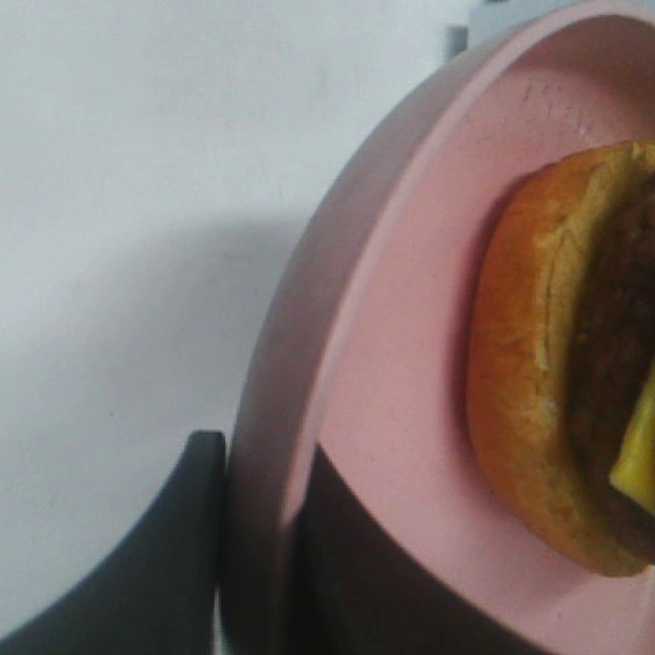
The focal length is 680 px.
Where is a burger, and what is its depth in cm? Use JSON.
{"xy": [545, 369], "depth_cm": 13.6}
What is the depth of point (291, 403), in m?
0.090
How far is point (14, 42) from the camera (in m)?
0.247
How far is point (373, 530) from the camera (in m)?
0.085
